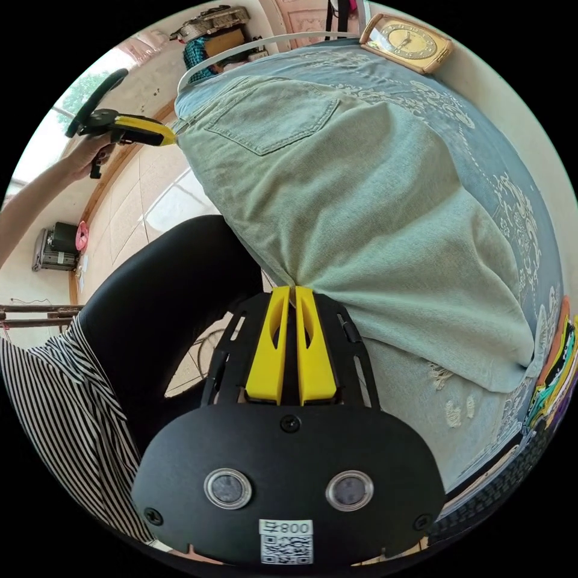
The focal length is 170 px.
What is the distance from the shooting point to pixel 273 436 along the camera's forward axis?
4.1 cm

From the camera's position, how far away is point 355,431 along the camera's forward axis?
1.62 inches

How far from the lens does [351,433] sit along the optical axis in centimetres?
4.1

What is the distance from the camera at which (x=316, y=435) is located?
4.1cm
